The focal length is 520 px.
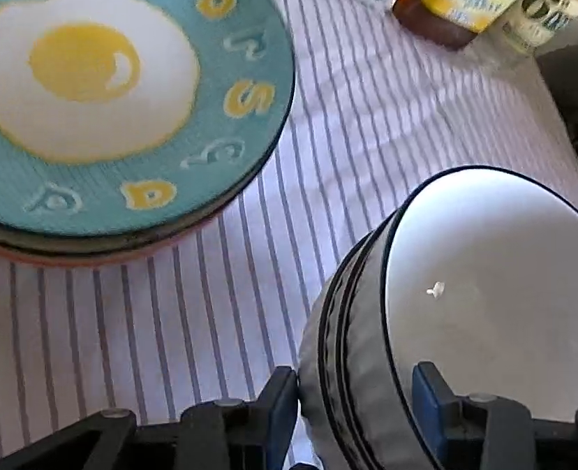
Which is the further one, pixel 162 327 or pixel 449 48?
pixel 449 48

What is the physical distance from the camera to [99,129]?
0.23 meters

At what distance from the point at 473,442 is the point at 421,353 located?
0.259 ft

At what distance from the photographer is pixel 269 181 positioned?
11.25 inches

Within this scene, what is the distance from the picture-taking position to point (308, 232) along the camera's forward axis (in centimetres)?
28.2

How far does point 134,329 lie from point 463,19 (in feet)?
1.18

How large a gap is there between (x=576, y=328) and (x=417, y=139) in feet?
0.72

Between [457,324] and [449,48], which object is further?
[449,48]

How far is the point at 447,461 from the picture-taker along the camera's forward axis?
9.3 cm

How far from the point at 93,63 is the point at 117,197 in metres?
0.08

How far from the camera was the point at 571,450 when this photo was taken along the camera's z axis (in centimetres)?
7.8

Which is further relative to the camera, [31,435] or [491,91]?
[491,91]

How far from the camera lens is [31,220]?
0.17m

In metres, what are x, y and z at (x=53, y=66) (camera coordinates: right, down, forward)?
(-0.114, -0.082, 0.227)

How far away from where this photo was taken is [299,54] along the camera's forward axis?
34.0 cm

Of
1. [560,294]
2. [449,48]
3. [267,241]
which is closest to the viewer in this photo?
[560,294]

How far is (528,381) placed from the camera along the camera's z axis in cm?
16.8

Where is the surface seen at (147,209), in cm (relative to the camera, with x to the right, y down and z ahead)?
(-5.6, -1.0, 20.2)

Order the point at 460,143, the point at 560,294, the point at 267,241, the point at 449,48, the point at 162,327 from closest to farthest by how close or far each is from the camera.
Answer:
the point at 560,294 < the point at 162,327 < the point at 267,241 < the point at 460,143 < the point at 449,48

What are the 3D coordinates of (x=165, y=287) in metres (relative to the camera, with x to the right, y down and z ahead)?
(-0.056, 0.023, 0.233)

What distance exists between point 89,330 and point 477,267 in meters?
0.16

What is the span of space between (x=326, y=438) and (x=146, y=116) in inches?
6.75

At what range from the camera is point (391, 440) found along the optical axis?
4.24 inches
